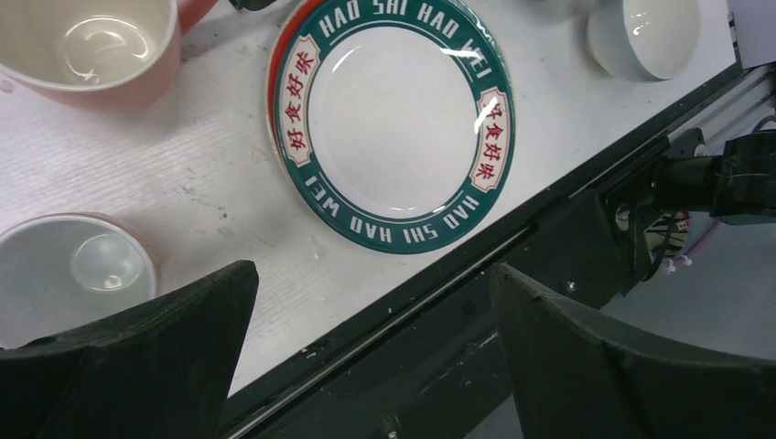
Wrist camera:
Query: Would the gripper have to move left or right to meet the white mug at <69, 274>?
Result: Should be left.
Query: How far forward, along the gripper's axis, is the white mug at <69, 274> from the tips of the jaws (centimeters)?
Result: Looks like 4.6cm.
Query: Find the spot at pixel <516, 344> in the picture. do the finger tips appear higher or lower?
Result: The finger tips are higher in the picture.
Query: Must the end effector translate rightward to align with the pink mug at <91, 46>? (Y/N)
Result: N
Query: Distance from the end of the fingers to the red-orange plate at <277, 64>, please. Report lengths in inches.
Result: 7.1in in a straight line.
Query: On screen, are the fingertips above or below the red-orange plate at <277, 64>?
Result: The fingertips appear below the red-orange plate at <277, 64> in the picture.
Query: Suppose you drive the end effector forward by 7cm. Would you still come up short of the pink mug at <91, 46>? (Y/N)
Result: Y
